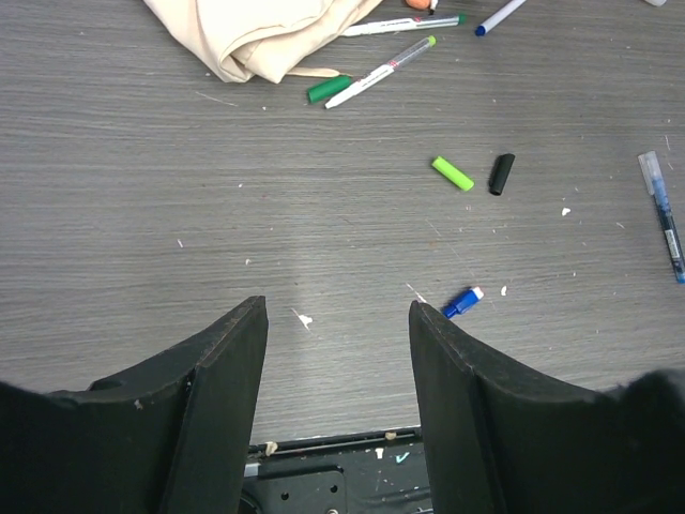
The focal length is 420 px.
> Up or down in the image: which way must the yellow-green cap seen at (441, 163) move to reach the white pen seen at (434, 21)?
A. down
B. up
B. up
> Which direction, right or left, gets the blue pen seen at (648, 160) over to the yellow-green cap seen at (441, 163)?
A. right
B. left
B. left
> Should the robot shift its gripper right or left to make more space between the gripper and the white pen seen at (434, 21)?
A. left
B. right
A. left
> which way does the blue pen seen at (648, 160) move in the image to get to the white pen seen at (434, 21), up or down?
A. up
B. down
A. up
